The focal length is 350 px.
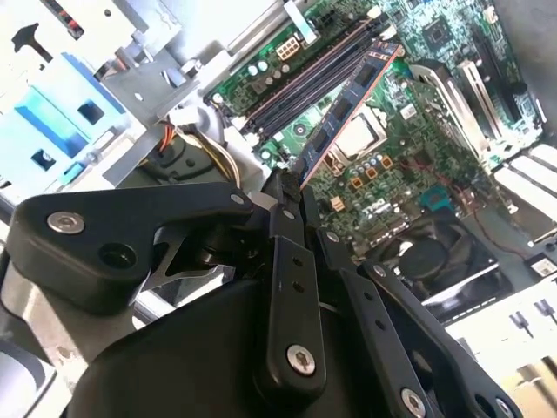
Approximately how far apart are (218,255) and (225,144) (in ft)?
0.864

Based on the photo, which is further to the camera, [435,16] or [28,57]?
[435,16]

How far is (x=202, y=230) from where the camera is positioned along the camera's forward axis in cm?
10.2

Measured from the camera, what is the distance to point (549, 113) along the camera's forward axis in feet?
1.082

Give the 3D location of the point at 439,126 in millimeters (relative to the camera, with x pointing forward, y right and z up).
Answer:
(313, 149, 75)

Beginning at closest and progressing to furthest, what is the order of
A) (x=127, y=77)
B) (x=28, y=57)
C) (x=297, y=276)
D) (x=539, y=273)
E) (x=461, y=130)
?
(x=297, y=276), (x=28, y=57), (x=127, y=77), (x=539, y=273), (x=461, y=130)

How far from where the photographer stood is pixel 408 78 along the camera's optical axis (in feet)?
1.018

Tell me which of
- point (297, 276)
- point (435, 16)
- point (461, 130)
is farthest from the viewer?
point (435, 16)

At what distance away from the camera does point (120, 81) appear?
20.2 centimetres

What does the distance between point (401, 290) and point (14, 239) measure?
101 millimetres

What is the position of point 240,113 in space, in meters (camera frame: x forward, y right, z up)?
(0.336, -0.036, 0.092)

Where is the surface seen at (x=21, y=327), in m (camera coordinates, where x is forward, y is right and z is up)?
(0.072, -0.054, -0.025)

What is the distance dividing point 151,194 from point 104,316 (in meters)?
0.034

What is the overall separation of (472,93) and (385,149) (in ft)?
0.303

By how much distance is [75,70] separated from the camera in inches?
6.73

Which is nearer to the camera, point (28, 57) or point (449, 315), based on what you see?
point (28, 57)

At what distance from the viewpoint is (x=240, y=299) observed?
0.259 feet

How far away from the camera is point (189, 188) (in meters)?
0.102

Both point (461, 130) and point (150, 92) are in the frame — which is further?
point (461, 130)

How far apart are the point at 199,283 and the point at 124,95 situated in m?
0.143

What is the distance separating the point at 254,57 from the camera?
312 mm

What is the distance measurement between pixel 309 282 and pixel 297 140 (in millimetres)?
278

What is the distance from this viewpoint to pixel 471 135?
0.910 feet
